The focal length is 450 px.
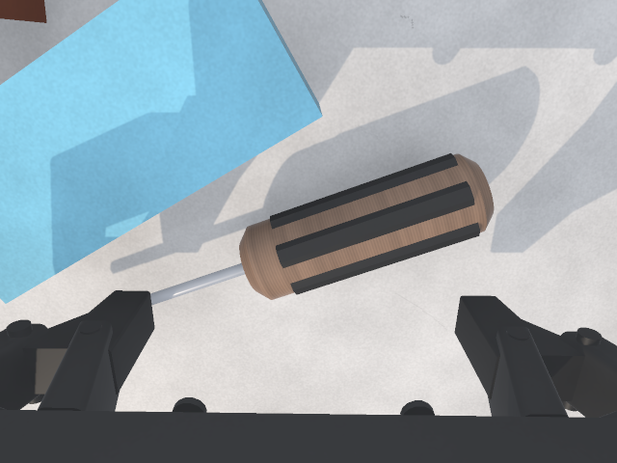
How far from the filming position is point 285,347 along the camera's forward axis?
140 millimetres

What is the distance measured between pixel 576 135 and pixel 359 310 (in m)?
0.075

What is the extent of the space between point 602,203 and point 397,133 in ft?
0.199

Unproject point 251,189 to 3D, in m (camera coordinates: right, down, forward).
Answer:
(-0.015, -0.011, 0.121)

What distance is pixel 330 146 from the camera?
11.6cm

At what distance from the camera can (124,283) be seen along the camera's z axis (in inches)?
5.15

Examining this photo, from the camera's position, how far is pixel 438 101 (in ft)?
0.368

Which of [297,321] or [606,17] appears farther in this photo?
[297,321]

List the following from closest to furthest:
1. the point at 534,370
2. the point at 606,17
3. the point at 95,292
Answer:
the point at 534,370 → the point at 606,17 → the point at 95,292

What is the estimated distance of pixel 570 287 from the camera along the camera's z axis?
0.436 ft

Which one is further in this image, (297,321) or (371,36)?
(297,321)

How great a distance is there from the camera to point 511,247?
128 millimetres

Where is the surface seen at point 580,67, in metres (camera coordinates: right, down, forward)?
(0.067, -0.040, 0.110)

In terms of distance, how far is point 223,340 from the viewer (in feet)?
0.456

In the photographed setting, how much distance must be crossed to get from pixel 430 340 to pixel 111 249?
99 mm

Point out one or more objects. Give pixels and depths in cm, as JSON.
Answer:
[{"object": "block", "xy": [136, 124], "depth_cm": 9.1}, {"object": "screwdriver", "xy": [359, 230], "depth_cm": 10.2}]

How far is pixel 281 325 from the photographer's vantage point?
0.449ft

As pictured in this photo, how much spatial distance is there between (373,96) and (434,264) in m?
0.051
